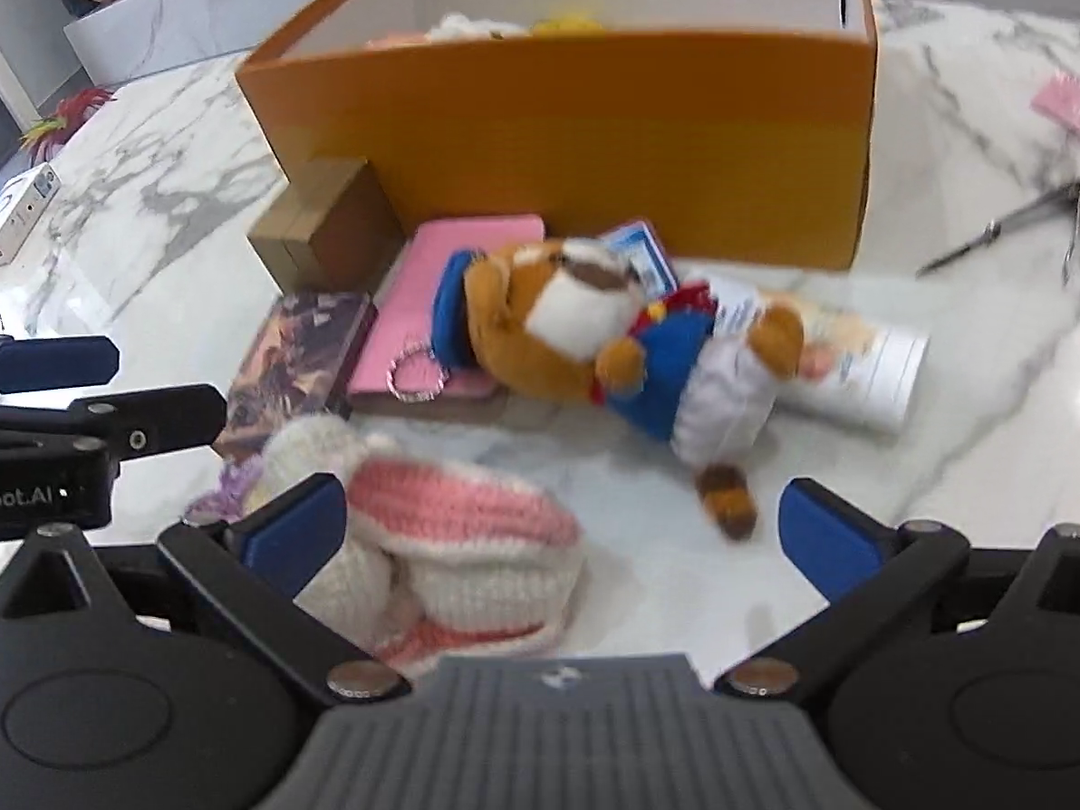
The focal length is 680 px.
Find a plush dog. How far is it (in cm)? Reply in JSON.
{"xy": [558, 321], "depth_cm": 21.4}
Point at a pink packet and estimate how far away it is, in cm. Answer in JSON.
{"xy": [1072, 101], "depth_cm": 33.3}
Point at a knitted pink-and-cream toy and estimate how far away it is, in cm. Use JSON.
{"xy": [458, 558], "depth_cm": 17.8}
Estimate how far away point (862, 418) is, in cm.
22.7
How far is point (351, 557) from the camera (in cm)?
17.4
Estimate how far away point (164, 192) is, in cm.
47.1
